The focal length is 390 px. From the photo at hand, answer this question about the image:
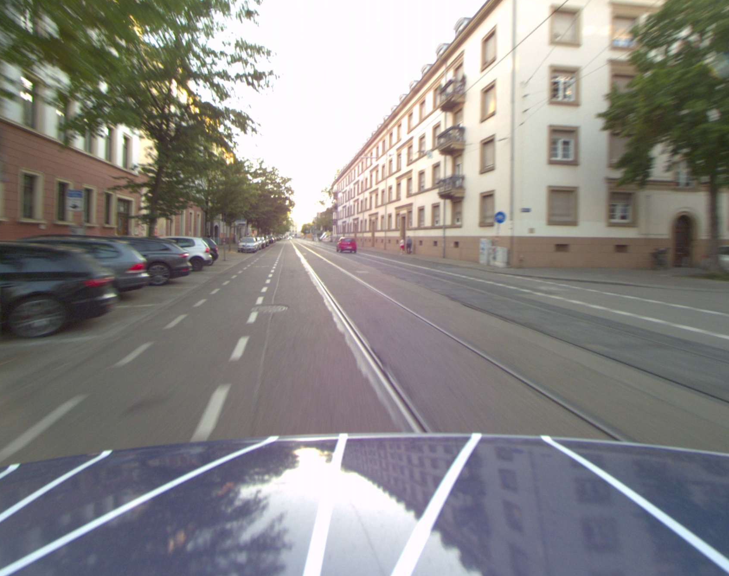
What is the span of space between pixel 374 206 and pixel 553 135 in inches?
1351

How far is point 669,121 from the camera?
576 inches

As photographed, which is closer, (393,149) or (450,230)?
(450,230)

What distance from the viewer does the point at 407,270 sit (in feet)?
62.2

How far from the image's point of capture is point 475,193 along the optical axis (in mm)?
24544

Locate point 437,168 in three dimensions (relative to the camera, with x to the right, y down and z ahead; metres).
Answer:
(5.85, -9.68, 31.19)

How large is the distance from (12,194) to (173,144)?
5.66 metres

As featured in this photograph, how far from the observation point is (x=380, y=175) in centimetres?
4956

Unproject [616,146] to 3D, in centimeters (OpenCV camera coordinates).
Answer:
(1352, -768, 2108)

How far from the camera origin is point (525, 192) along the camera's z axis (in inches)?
798

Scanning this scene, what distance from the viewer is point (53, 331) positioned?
5885mm

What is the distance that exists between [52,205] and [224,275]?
7.50 metres

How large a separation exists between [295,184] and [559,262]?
173 feet

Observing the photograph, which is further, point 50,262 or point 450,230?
point 450,230

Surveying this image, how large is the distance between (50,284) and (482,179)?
881 inches

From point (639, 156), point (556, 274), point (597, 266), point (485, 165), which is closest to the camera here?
point (639, 156)

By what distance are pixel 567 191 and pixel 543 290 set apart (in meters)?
10.5

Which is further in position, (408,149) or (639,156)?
(408,149)

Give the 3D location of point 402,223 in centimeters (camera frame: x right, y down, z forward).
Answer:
(391, -677, 4072)

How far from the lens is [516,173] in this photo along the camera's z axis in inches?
792

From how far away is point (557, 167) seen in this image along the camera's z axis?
66.9 feet

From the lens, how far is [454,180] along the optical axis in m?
26.2

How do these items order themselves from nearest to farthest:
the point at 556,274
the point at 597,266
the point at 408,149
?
1. the point at 556,274
2. the point at 597,266
3. the point at 408,149
